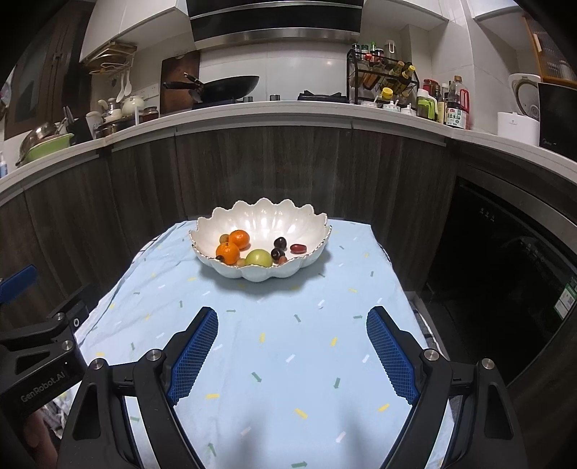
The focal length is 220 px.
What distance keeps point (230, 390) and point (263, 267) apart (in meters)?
0.179

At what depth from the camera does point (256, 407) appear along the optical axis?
7.73 inches

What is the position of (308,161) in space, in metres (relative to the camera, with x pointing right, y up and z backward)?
(0.053, 0.273, -0.666)

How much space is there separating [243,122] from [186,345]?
69.0 centimetres

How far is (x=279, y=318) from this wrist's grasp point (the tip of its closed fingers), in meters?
0.202

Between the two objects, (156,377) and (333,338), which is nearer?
(156,377)

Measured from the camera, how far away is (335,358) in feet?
0.833

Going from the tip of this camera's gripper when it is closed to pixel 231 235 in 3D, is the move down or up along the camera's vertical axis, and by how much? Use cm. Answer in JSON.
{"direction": "up", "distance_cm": 6.4}

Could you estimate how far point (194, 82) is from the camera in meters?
0.626

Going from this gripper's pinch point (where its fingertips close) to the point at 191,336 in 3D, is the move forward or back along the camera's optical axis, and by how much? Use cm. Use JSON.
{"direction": "back", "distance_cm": 4.5}

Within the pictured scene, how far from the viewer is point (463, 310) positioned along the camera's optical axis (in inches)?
22.26

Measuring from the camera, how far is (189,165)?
2.220ft

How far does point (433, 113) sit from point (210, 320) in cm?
106.9

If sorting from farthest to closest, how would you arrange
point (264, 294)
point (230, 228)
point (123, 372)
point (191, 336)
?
point (230, 228)
point (264, 294)
point (191, 336)
point (123, 372)

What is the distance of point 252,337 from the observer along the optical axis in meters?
0.285

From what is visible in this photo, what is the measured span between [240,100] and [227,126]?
428 millimetres

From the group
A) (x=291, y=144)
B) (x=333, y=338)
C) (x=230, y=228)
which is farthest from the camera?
(x=291, y=144)

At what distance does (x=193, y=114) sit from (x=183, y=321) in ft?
2.038

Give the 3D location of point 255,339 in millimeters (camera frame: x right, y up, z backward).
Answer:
(-50, -124, -281)

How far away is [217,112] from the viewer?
56.6 centimetres

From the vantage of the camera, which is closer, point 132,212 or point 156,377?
point 156,377

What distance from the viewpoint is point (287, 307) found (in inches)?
13.31

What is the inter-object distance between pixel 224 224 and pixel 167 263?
0.535 feet

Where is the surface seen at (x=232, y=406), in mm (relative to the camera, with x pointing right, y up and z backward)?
(-65, -174, -194)

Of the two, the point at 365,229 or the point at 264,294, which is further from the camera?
the point at 365,229

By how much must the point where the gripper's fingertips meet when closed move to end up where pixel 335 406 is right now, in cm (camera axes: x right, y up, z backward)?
(4.7, -13.7, -6.8)

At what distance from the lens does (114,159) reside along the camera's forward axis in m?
0.647
